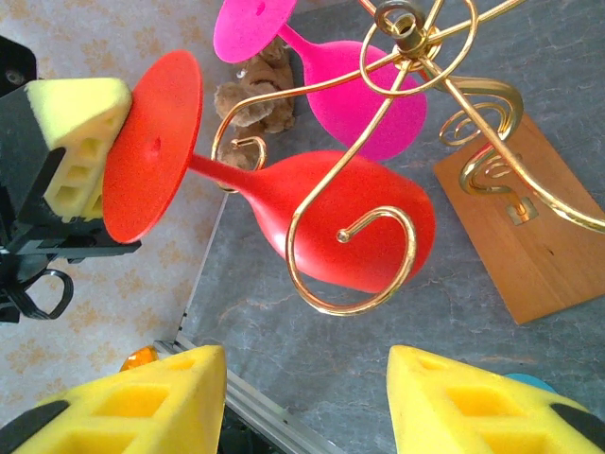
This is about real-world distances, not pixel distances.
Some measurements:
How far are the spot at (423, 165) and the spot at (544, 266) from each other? 19.9cm
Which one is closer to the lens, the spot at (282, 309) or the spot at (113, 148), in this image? the spot at (113, 148)
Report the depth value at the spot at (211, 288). 70.5cm
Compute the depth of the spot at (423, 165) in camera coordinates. 50.7cm
